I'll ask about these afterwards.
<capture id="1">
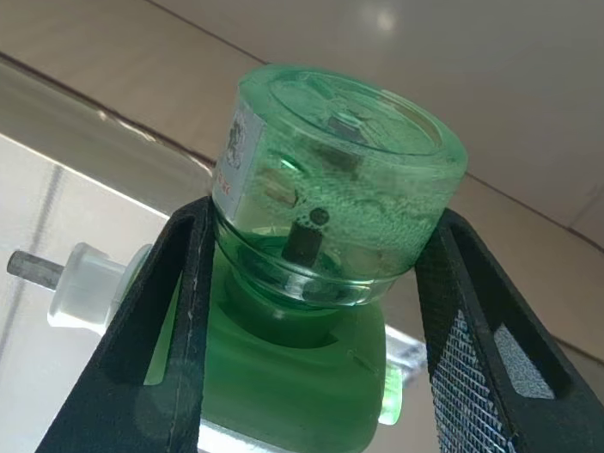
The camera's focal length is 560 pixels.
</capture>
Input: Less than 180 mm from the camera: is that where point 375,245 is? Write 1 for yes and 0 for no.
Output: 1
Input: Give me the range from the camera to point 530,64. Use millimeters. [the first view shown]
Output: 337 mm
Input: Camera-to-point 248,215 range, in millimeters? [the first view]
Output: 105 mm
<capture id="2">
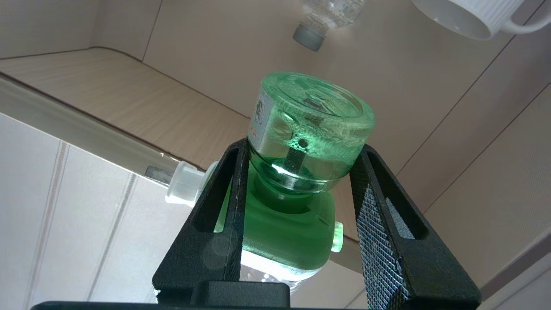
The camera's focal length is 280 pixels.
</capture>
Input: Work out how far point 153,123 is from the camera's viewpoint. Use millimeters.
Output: 247 mm
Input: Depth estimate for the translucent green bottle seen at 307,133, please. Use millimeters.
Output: 95 mm
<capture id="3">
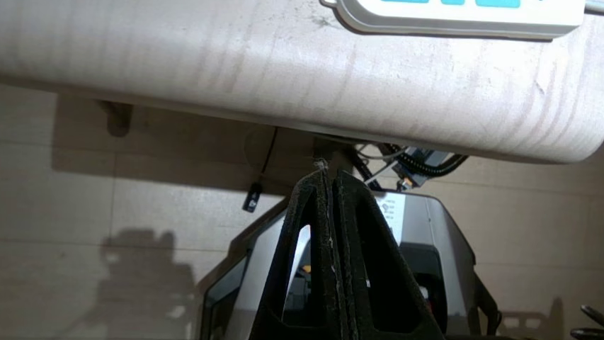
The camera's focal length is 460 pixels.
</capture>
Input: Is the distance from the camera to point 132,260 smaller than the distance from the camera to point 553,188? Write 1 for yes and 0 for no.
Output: 1
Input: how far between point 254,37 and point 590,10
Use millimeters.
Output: 253 mm
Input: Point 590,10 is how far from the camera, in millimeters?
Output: 355 mm
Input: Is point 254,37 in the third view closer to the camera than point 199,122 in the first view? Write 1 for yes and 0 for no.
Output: 0
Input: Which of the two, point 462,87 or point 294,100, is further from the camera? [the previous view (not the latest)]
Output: point 462,87
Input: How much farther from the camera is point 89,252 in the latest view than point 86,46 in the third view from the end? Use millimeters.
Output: 784 mm
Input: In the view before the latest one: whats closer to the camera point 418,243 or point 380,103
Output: point 418,243
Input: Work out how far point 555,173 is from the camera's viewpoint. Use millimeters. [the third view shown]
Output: 1291 mm
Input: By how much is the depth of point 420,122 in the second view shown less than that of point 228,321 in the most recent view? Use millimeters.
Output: 528 mm
